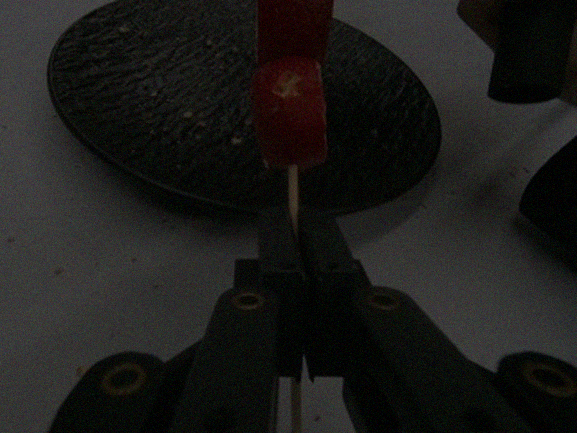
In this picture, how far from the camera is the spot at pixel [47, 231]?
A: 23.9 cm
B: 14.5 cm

B

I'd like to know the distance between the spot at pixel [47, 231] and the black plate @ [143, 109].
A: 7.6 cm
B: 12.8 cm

A

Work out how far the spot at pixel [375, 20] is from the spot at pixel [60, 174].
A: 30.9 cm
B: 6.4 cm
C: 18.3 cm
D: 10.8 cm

A

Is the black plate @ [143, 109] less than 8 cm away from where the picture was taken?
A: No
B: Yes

A

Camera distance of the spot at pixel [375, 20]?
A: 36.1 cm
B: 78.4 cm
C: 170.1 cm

A

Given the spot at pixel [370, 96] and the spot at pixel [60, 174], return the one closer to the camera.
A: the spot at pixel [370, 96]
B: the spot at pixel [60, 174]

B

